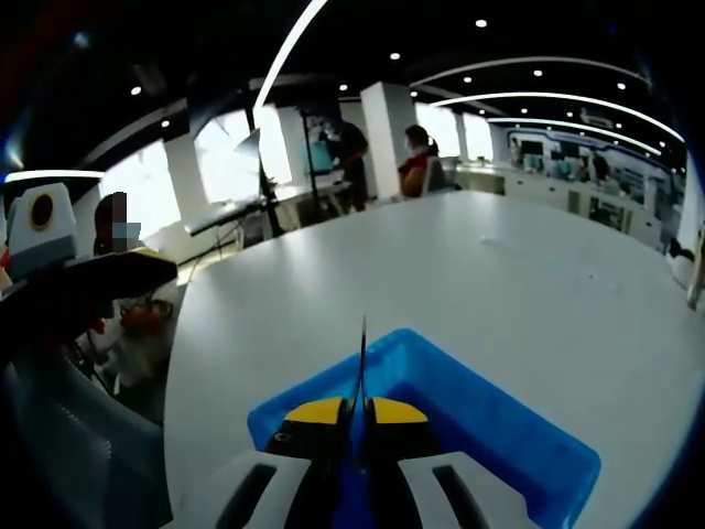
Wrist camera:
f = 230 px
Could you figure out which of the point at <227, 259> and the point at <185, 276> is farther away?
point at <185, 276>

Could you figure out which of the point at <431, 287> and the point at <320, 398> is farther away?
point at <431, 287>

Could you figure out which of the point at <376, 112> and the point at <533, 189> is farther away?
point at <376, 112>

does the camera sit more than 0.2 m from the point at <290, 298>
Return a boolean.
True

